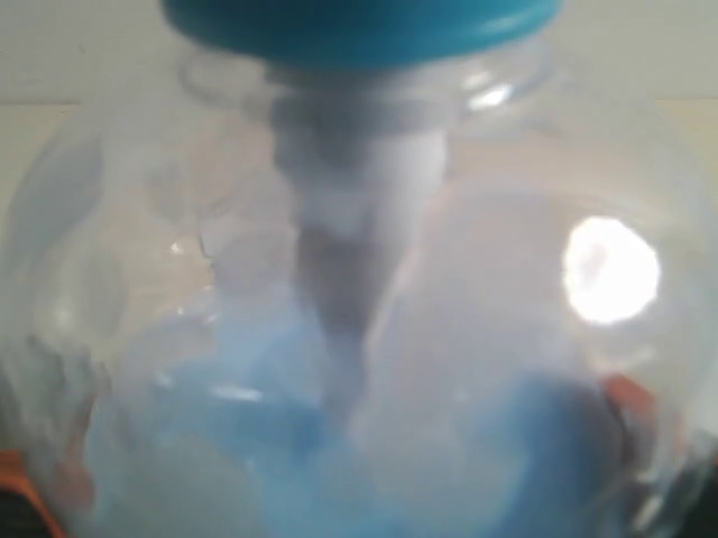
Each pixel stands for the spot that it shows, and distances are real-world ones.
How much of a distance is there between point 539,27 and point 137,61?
0.300 metres

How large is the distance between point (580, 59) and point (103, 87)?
1.202ft

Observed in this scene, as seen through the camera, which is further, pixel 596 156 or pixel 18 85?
pixel 18 85

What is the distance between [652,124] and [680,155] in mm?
38

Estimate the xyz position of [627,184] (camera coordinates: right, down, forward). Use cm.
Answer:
(17.4, -4.1, 35.9)

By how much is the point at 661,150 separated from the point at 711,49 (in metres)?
0.100

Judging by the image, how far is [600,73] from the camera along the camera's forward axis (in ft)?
1.407

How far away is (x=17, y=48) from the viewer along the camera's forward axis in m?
0.420

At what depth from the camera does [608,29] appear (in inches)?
15.91

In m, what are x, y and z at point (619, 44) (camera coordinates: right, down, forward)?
(0.193, -0.150, 0.412)

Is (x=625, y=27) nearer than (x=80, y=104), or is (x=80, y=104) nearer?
(x=625, y=27)

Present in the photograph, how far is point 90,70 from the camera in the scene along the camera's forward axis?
0.431 meters

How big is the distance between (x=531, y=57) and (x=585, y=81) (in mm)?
50

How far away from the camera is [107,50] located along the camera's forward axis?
42.0 cm

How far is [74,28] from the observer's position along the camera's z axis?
16.10 inches

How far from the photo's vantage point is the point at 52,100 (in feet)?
1.476

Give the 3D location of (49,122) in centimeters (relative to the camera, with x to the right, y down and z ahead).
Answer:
(-24.0, -9.8, 43.6)

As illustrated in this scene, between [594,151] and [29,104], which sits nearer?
[594,151]

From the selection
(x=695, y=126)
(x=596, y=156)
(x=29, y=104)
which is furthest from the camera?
(x=29, y=104)

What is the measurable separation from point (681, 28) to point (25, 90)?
502 mm

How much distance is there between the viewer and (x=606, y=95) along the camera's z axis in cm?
42.5

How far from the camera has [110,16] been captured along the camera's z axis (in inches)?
15.83

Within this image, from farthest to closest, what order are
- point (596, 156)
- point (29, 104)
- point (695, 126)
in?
point (29, 104) → point (695, 126) → point (596, 156)
